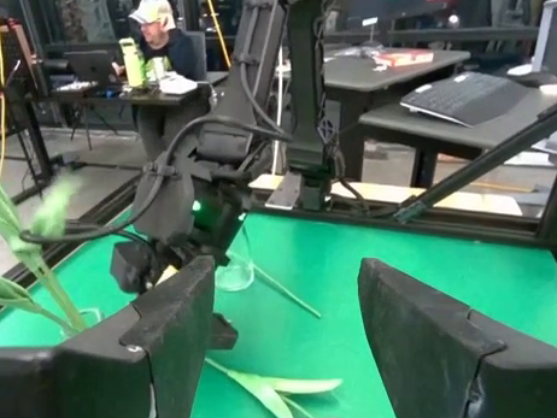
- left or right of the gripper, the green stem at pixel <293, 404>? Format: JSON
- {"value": "right"}
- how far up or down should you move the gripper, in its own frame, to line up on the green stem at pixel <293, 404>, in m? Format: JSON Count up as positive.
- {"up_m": -0.254}
